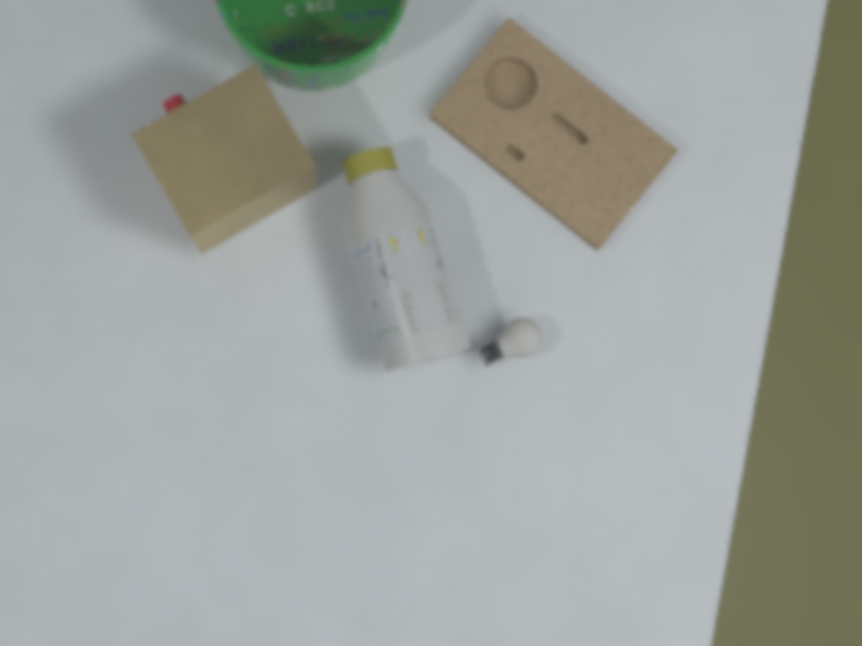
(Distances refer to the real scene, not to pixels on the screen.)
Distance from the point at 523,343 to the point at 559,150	0.116 metres
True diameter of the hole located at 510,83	0.032 metres
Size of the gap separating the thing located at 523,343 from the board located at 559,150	0.057 metres
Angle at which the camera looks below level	83 degrees
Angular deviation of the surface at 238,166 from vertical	90 degrees
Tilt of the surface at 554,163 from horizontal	0 degrees
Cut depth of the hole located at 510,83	0.010 metres
